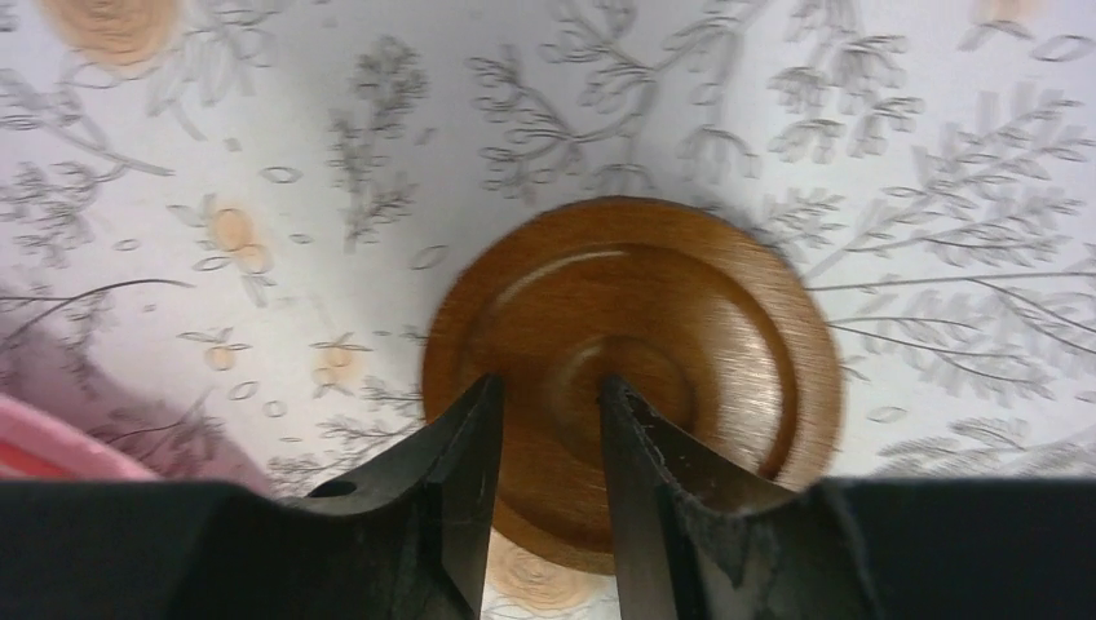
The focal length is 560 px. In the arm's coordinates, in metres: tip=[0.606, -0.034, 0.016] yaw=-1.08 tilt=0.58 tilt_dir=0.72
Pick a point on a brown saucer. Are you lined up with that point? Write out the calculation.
Brown saucer: pixel (626, 287)
Spot straight below the gripper: (552, 378)
Gap right in the picture ~ 0.019 m
Gap up in the picture ~ 0.026 m
Picture right, in the arm's axes = (cos(yaw), sin(yaw)) = (cos(-1.08), sin(-1.08)) = (0.471, -0.882)
Picture up, in the arm's axes = (-sin(yaw), cos(yaw)) = (0.882, 0.471)
Move = gap right * picture right + gap up * picture up = 0.019 * (0.471, -0.882) + 0.026 * (0.882, 0.471) = (0.032, -0.005) m
New position = tip + move = (0.606, -0.034) + (0.032, -0.005) = (0.638, -0.039) m
Length of the move = sqrt(0.032**2 + (-0.005)**2) = 0.032 m
Lined up (within 0.02 m)? 0.032 >= 0.02, so no
